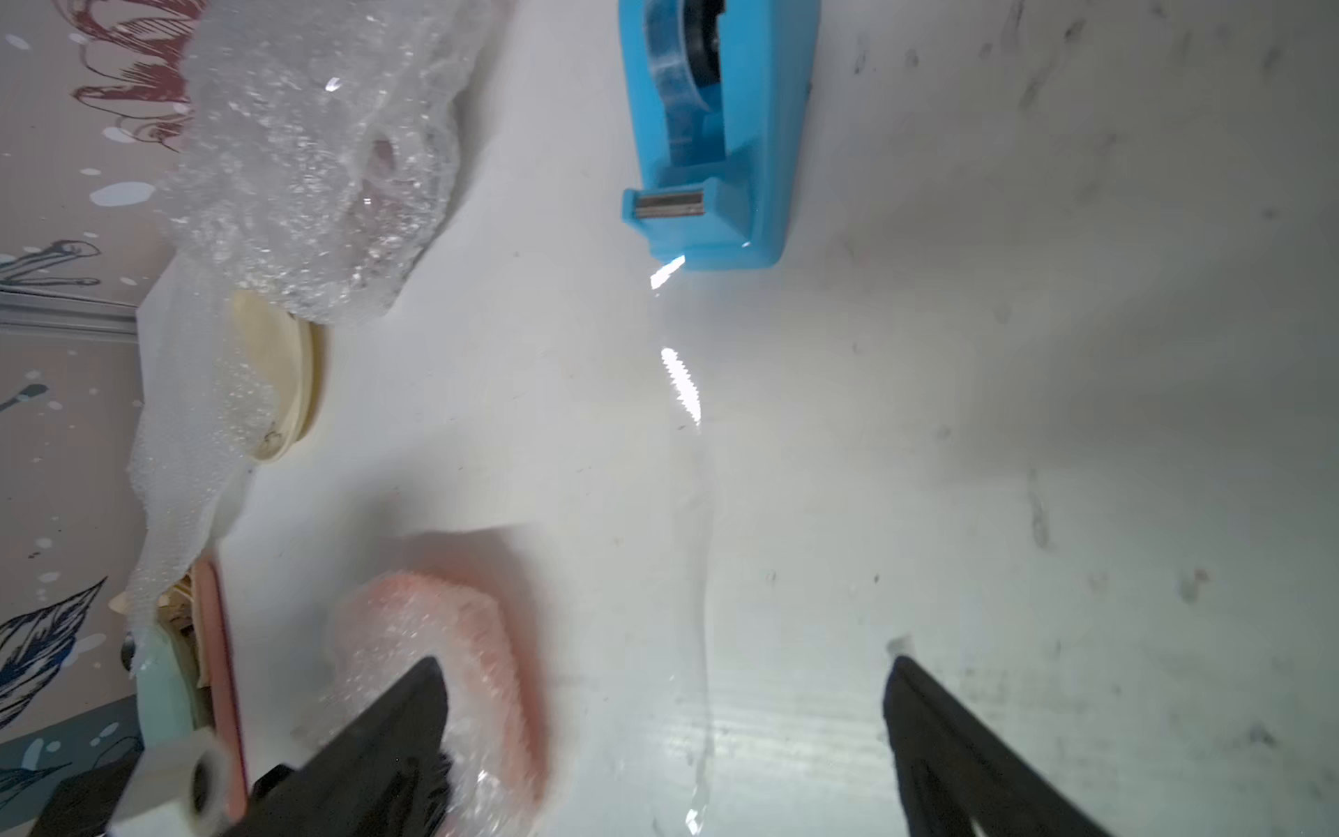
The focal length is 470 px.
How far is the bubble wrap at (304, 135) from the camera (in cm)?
23.1
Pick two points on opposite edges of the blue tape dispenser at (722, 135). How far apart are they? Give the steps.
Physical size ≈ 5.8 cm
Edges: (634, 135), (800, 135)
Size in the image = 800 - 634 = 166 px
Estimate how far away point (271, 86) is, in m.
0.226
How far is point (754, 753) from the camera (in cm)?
18.0
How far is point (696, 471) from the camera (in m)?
0.191
